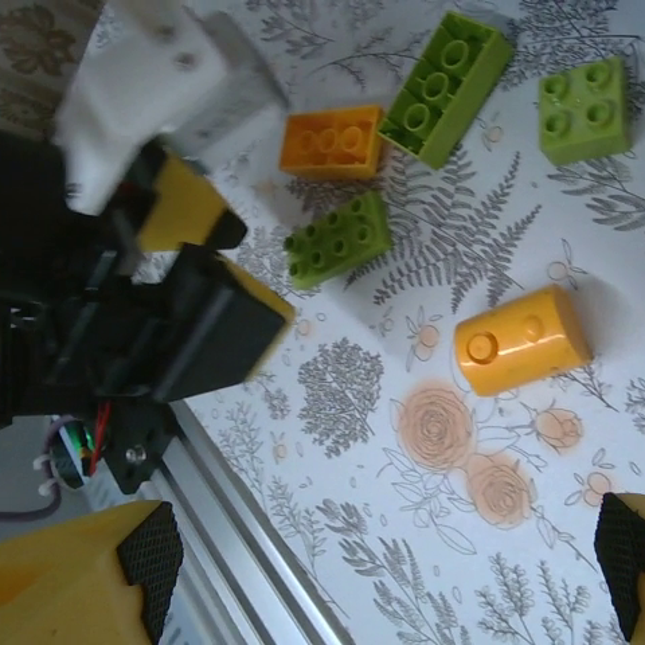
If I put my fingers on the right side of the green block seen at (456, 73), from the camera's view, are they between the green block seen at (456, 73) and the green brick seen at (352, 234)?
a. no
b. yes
a
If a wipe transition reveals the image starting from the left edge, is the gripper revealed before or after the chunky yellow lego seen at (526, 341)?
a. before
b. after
a
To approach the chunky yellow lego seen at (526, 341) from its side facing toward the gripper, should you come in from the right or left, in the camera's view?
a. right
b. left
b
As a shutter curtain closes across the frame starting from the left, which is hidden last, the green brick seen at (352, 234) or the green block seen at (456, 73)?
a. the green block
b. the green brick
a
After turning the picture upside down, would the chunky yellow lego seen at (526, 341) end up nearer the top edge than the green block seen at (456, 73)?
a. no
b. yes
b
